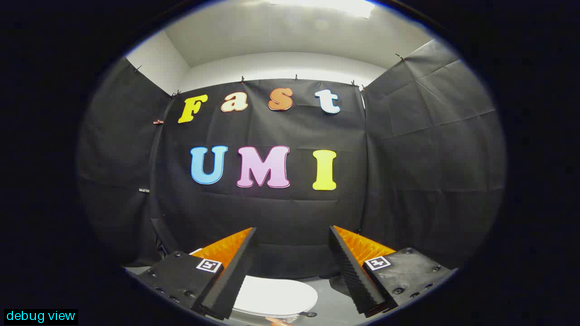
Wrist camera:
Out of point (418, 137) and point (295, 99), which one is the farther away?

point (295, 99)

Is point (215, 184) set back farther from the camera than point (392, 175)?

yes

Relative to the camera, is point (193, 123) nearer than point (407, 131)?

no

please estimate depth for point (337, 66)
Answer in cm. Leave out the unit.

120.0

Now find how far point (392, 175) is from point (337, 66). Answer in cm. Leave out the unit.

141.3

